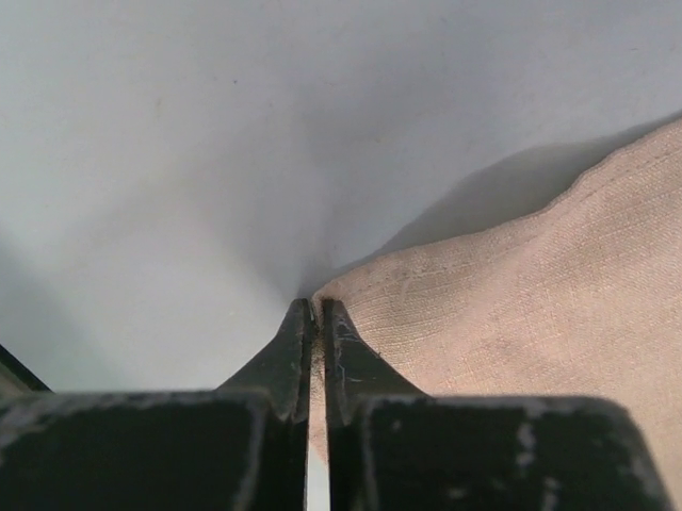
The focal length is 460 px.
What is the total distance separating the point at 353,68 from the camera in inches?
4.67

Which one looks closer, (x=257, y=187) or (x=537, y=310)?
(x=257, y=187)

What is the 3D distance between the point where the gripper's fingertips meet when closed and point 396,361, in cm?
3.7

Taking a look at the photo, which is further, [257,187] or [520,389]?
[520,389]

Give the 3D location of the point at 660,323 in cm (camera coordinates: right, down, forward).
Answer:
(12.2, 2.6, 17.8)

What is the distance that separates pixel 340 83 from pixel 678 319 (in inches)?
6.26

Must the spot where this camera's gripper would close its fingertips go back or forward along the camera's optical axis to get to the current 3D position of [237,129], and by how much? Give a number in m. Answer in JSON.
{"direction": "back", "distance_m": 0.028}

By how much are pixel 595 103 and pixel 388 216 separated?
67 mm

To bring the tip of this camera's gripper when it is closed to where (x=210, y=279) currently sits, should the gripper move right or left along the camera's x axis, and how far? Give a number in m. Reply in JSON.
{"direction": "left", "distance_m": 0.035}

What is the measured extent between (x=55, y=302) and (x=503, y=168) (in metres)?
0.142

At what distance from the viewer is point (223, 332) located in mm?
152

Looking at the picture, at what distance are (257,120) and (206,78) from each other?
0.64 inches

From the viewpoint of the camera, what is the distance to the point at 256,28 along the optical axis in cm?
11.1

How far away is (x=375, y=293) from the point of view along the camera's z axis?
15.1cm

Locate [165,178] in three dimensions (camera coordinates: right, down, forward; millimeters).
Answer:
(-48, -21, 125)

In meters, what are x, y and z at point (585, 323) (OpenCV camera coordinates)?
(0.091, 0.025, 0.172)

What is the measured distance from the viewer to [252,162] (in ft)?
0.414

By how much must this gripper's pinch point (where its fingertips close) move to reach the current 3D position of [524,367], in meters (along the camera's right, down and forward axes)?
(0.077, 0.025, 0.029)

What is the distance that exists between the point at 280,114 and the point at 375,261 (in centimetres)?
5.4

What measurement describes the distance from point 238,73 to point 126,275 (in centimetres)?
6.9

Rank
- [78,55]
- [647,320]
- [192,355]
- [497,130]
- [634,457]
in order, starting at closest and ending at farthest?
[634,457]
[78,55]
[497,130]
[192,355]
[647,320]

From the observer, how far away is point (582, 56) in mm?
126

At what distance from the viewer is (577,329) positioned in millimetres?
173

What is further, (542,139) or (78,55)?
(542,139)

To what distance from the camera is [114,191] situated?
0.124 m

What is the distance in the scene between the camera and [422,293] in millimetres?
154

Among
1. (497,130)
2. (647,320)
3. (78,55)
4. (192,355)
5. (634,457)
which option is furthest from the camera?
(647,320)
